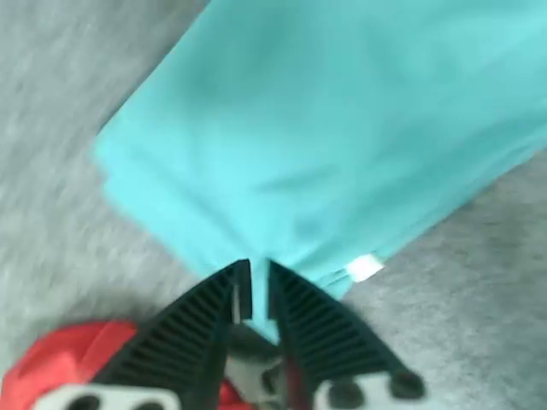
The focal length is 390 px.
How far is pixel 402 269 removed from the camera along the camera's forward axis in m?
0.209

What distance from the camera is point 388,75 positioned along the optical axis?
17.8cm

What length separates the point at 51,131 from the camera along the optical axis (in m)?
0.199

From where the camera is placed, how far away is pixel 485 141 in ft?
0.603

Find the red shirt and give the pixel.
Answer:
(51, 360)

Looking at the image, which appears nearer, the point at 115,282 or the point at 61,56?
the point at 61,56

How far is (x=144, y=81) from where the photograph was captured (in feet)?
0.614

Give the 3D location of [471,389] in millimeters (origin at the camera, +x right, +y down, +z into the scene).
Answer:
(117, 108, 227)

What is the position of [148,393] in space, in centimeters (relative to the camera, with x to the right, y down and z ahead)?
(-2.3, 3.5, 7.2)

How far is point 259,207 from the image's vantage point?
20.2 centimetres

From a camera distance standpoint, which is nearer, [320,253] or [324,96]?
[324,96]

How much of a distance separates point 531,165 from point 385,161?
0.069 meters

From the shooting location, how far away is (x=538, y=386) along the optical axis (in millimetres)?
222

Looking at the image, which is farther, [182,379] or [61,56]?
[61,56]

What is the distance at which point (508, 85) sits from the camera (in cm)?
17.4

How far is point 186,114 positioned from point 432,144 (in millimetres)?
120

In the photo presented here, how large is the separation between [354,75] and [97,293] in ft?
0.614

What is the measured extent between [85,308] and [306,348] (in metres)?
0.190
